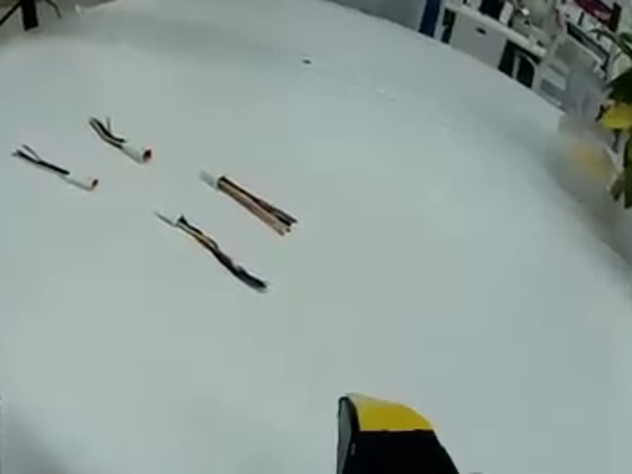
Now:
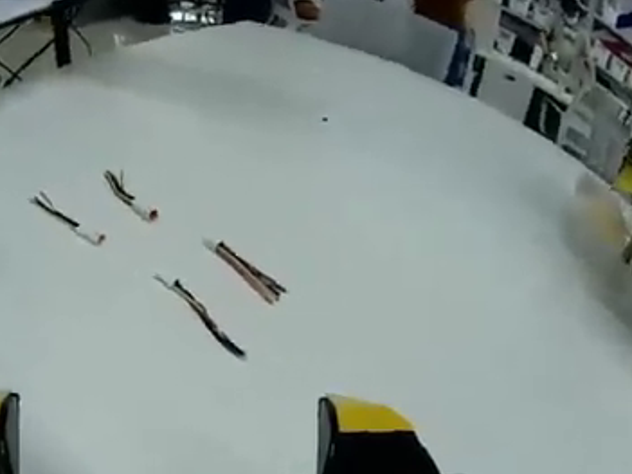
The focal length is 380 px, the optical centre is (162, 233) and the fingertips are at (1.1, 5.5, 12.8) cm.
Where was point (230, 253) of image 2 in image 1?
[234, 187]
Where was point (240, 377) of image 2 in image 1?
[259, 311]
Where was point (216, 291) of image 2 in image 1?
[224, 225]
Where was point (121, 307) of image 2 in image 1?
[124, 248]
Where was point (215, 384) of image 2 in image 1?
[231, 321]
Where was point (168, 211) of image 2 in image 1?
[161, 148]
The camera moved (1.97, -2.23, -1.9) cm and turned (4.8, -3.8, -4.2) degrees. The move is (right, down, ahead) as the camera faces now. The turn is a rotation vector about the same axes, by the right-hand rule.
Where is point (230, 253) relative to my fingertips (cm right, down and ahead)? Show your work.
In image 1: (234, 187)
Lens distortion: small
With the camera's turn undone = (234, 187) rotated by (-4.8, 3.8, 4.2) degrees = (262, 225)
Shift in x = 262 − 230 = 32 px
Pixels from centre = 262 − 162 = 100 px
Depth = (focal length × move right − pixels from centre × move ahead) ÷ shift = (380 × 1.97 − 100 × (-1.9)) ÷ 32 = (748.6 − (-190)) ÷ 32 = 938.6 ÷ 32 = 29.3 cm
Right of the camera = (x − centre x) × depth ÷ focal length = (230 − 162) × 29.3 ÷ 380 = 5.2 cm
Down from the camera = (y − centre y) × depth ÷ focal length = (253 − 233) × 29.3 ÷ 380 = 1.5 cm
From the fingertips = (right, down, depth) − fingertips = (5.2, 1.5, 29.3) − (1.1, 5.5, 12.8) = (4.1, -4.0, 16.5) cm
Between the fingers? no
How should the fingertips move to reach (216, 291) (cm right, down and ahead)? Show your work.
In image 1: (224, 225)
Lens distortion: small
With the camera's turn undone = (224, 225) rotated by (-4.8, 3.8, 4.2) degrees = (250, 263)
Shift in x = 250 − 216 = 34 px
Pixels from centre = 250 − 162 = 88 px
Depth = (focal length × move right − pixels from centre × move ahead) ÷ shift = (380 × 1.97 − 88 × (-1.9)) ÷ 34 = (748.6 − (-167.2)) ÷ 34 = 915.8 ÷ 34 = 26.9 cm
Right of the camera = (x − centre x) × depth ÷ focal length = (216 − 162) × 26.9 ÷ 380 = 3.8 cm
Down from the camera = (y − centre y) × depth ÷ focal length = (291 − 233) × 26.9 ÷ 380 = 4.1 cm
From the fingertips = (right, down, depth) − fingertips = (3.8, 4.1, 26.9) − (1.1, 5.5, 12.8) = (2.7, -1.4, 14.1) cm
Between the fingers? no
